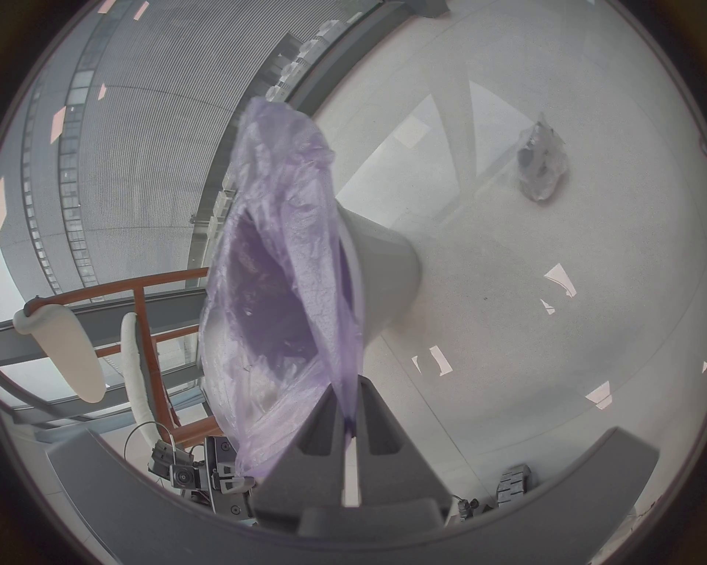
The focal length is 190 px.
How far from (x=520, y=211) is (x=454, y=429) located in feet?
1.433

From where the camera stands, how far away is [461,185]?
0.860 feet

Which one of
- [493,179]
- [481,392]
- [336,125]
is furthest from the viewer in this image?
[336,125]

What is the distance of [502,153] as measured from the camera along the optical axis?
0.696 feet

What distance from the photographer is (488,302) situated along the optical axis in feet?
0.871

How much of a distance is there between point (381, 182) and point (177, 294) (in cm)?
100.9

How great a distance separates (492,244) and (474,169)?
0.414ft

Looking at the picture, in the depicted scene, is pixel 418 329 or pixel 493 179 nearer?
pixel 493 179

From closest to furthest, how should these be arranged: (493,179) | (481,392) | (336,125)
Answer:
(493,179) < (481,392) < (336,125)

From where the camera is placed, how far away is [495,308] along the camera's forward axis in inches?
10.24

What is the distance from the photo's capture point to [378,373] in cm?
40.1

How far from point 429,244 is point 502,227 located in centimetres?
12.3

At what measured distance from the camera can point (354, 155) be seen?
36.2cm

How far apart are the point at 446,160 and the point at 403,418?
54.1cm

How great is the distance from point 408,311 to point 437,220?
0.170 meters

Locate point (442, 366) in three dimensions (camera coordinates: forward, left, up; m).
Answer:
(0.319, -0.172, -0.157)

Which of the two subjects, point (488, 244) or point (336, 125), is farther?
point (336, 125)

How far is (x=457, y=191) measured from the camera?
0.877 ft

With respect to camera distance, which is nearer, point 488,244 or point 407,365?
point 488,244

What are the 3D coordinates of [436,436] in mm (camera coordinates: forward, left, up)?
(339, -194, -350)

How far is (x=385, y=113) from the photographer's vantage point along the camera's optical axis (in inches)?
12.06

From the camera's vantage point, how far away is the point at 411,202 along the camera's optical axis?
0.314m

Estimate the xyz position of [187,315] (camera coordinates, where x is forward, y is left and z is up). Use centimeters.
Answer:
(71.2, 76.8, -14.9)
